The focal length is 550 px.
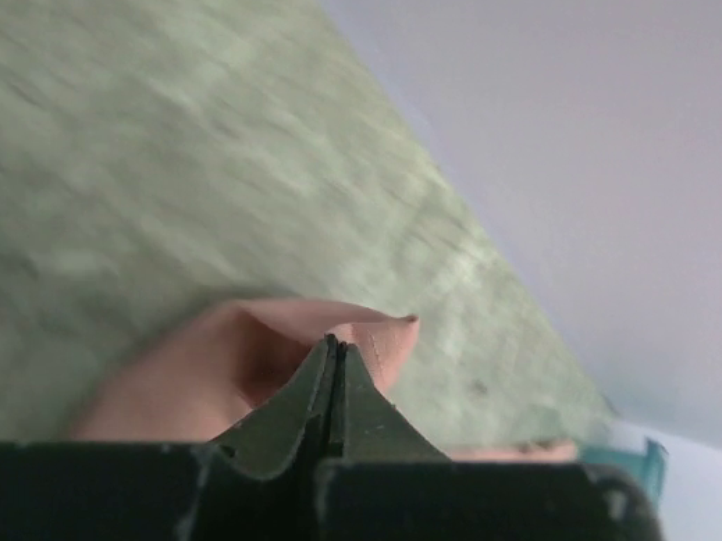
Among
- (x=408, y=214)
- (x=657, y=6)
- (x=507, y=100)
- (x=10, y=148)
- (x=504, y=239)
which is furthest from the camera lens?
(x=504, y=239)

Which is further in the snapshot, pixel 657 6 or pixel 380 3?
pixel 380 3

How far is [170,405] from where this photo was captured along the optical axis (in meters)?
0.167

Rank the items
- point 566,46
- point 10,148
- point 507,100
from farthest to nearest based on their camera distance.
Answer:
1. point 507,100
2. point 566,46
3. point 10,148

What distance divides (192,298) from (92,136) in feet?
0.188

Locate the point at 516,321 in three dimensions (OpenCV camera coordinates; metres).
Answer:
(0.120, 0.040, 0.419)

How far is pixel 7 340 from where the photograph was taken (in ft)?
0.439

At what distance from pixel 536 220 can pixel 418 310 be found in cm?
8.8

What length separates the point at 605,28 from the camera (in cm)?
16.9

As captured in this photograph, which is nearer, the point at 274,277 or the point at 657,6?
the point at 657,6

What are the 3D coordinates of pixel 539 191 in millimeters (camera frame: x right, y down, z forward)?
(91, -40, 280)

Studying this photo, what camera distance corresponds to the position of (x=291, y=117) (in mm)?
198

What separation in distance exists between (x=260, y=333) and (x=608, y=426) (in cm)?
78.1

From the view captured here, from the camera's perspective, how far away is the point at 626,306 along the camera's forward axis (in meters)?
0.387

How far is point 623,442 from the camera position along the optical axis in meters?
0.831

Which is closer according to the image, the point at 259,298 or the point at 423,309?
the point at 259,298

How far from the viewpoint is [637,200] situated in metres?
0.253

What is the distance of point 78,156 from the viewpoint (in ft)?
0.462

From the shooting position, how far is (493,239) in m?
0.358

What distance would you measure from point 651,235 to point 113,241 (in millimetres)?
252

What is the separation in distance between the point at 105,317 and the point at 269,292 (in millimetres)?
63

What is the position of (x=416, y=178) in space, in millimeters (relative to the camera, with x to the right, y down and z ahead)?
(28, -45, 271)

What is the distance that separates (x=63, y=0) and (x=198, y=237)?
0.236 ft
